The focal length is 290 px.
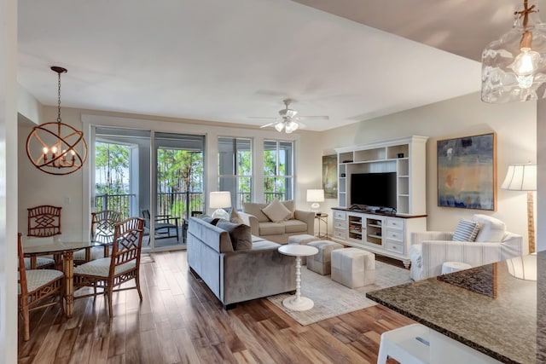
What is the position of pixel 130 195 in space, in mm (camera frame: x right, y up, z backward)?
(-2852, -274, -5770)

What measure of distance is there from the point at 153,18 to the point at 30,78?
2.43m

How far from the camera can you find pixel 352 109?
17.0 ft

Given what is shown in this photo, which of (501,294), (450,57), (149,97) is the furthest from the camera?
(149,97)

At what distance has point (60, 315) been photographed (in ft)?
9.46

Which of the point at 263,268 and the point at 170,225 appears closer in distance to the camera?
the point at 263,268

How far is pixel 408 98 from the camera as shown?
4473mm

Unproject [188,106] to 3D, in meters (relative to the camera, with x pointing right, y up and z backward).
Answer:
(-1.47, 1.30, -4.97)

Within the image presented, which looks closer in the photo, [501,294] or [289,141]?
[501,294]

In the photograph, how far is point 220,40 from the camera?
2.65m

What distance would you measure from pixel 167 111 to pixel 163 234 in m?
2.46

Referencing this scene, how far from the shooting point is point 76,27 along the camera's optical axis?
242 cm

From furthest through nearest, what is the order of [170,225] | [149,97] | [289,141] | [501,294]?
[289,141] > [170,225] > [149,97] > [501,294]

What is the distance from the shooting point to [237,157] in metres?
6.53

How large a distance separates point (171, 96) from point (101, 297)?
2870mm

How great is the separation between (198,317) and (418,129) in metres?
4.52

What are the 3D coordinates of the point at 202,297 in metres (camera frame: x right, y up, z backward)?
(-0.82, -1.34, -3.34)

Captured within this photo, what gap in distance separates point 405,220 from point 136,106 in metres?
4.88

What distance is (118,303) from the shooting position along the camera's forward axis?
3.19m

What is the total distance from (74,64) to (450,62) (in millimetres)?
4112

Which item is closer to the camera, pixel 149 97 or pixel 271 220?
pixel 149 97

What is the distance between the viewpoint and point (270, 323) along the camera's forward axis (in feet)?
8.91

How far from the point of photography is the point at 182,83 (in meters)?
3.81
